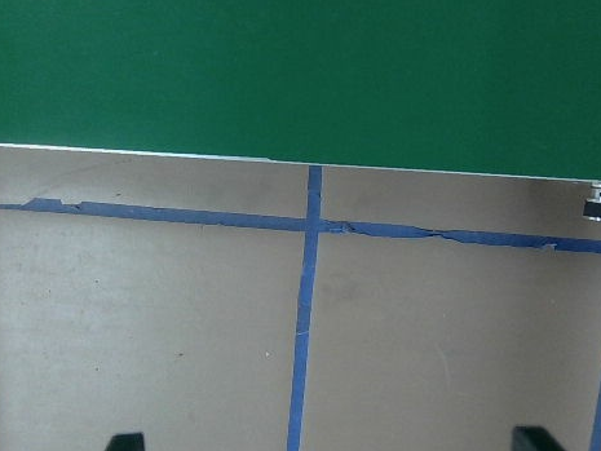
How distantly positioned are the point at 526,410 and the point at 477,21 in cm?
30.0

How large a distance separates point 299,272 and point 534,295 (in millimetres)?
180

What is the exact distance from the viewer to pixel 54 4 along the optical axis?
0.36 metres

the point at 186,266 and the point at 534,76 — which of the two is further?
the point at 186,266

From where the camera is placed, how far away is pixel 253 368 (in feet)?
1.55

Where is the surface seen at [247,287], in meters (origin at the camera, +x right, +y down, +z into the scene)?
(-0.041, 0.048, 0.462)

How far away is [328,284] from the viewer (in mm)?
462

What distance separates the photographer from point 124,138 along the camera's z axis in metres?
0.37

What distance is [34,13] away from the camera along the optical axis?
1.188 ft

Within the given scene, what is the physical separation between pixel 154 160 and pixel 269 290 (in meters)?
0.13

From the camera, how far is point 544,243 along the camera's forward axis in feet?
1.51

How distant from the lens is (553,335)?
47.0 centimetres

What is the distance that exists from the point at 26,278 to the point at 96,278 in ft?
0.18

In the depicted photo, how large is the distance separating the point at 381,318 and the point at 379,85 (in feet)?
0.61

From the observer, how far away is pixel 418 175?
450 millimetres

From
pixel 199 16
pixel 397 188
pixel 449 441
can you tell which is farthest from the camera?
pixel 449 441

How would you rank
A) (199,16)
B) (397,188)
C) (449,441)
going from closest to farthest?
(199,16) < (397,188) < (449,441)

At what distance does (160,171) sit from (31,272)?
0.424 feet

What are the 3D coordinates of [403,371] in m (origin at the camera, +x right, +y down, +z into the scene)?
(0.081, 0.114, 0.473)

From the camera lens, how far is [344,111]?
1.218 feet

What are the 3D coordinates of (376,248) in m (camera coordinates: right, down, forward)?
(0.058, 0.018, 0.458)

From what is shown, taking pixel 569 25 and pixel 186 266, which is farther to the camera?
pixel 186 266

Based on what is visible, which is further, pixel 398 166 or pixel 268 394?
pixel 268 394
